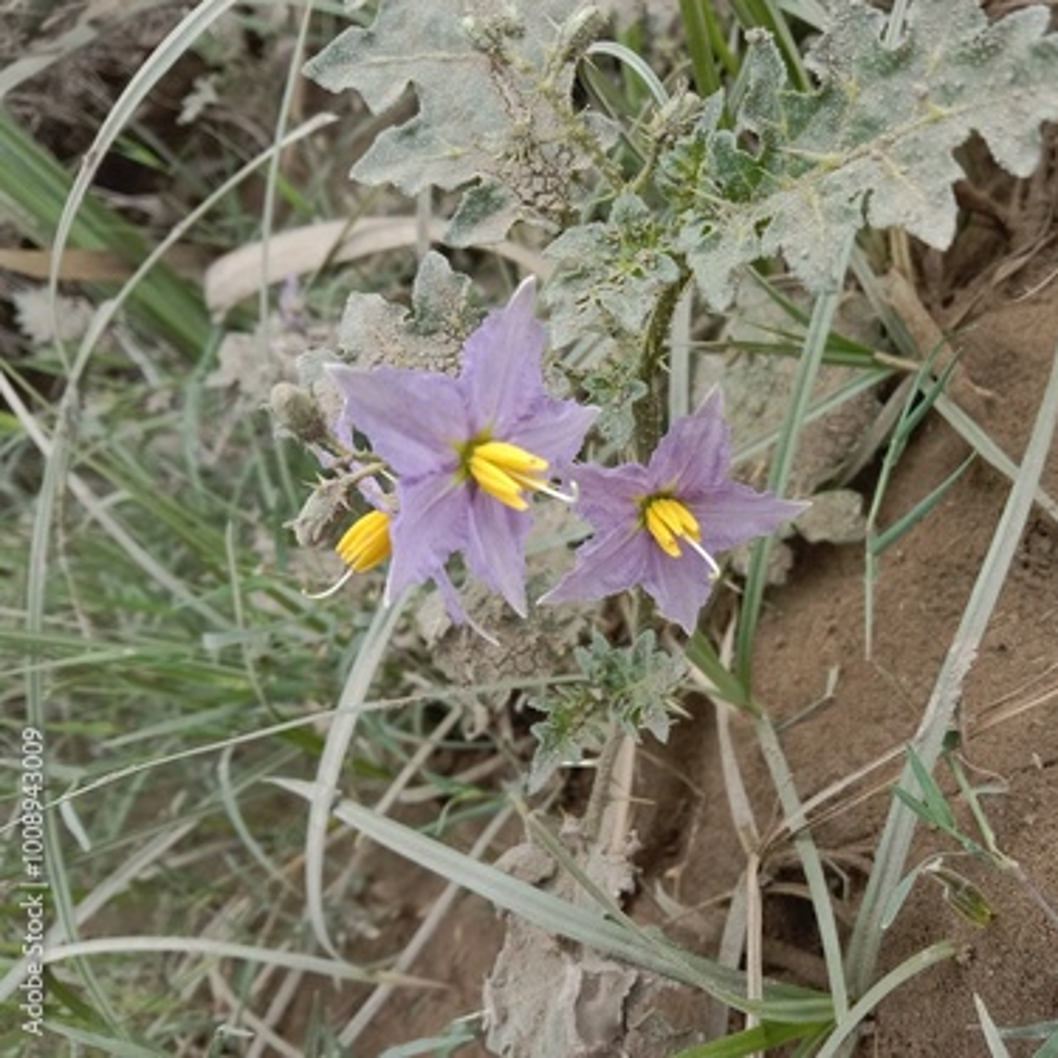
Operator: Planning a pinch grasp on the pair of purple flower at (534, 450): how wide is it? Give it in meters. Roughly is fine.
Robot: ~0.04 meters
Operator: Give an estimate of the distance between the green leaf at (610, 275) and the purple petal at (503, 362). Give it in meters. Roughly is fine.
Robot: ~0.02 meters
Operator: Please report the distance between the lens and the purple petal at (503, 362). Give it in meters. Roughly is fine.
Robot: ~0.21 meters
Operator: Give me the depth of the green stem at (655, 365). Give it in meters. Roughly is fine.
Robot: ~0.24 meters
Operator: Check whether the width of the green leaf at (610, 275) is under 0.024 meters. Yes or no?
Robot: yes
